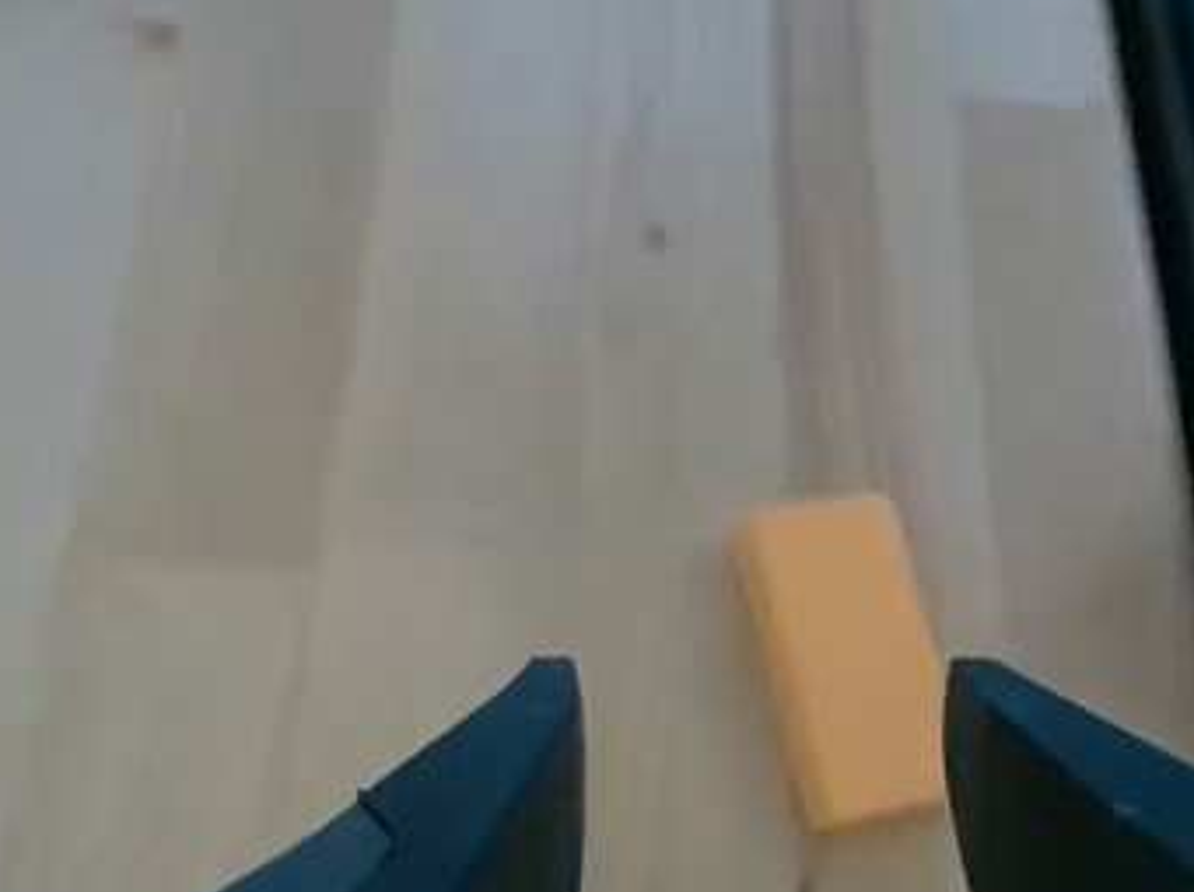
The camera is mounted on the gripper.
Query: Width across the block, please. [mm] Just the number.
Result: 34
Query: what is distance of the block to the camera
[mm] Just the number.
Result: 218
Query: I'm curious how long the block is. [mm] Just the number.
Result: 64
